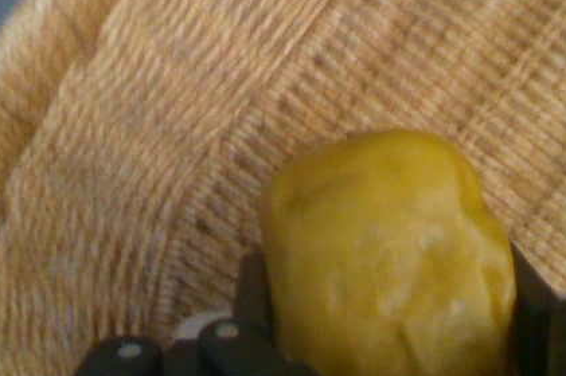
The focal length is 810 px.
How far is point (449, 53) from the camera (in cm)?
24.8
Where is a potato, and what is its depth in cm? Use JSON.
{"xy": [389, 267], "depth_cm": 14.8}
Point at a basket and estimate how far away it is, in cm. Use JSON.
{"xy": [67, 237], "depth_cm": 23.2}
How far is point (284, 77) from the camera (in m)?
0.251
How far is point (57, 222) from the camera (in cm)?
23.0
